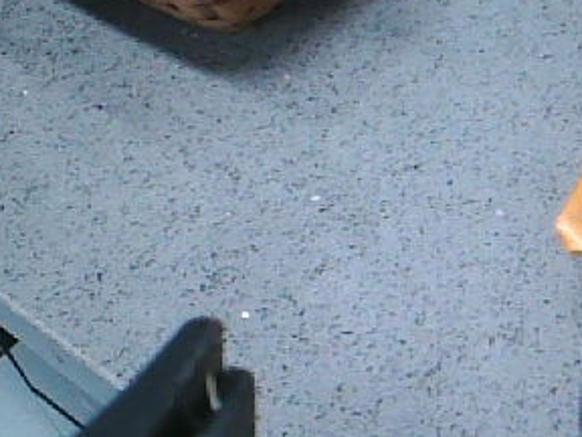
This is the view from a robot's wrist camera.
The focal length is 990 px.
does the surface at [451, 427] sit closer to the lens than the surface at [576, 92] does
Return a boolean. True
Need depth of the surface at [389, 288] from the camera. Approximately 40.1 centimeters.
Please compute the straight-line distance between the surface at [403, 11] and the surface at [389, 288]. Approximately 17.0 centimeters.
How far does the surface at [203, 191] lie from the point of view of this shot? Approximately 44.8 centimeters.
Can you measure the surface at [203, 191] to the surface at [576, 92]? Approximately 17.8 centimeters.
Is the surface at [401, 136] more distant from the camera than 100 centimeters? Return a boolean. False
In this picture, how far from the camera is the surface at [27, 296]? Approximately 42.7 centimeters.
